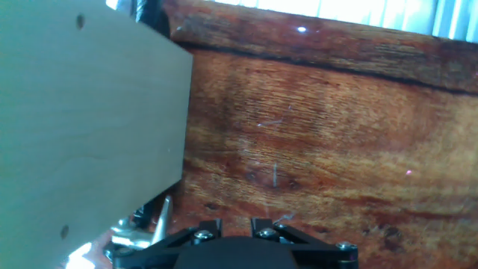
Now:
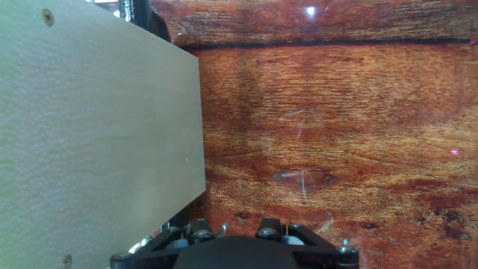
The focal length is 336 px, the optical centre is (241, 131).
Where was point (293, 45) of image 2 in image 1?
[282, 64]
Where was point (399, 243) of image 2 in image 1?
hidden
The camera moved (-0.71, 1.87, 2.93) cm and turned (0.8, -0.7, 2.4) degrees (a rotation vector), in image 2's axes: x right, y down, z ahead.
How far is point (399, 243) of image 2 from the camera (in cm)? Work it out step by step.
Match in image 1: hidden, so can't triangulate
Depth ≈ 38.2 cm
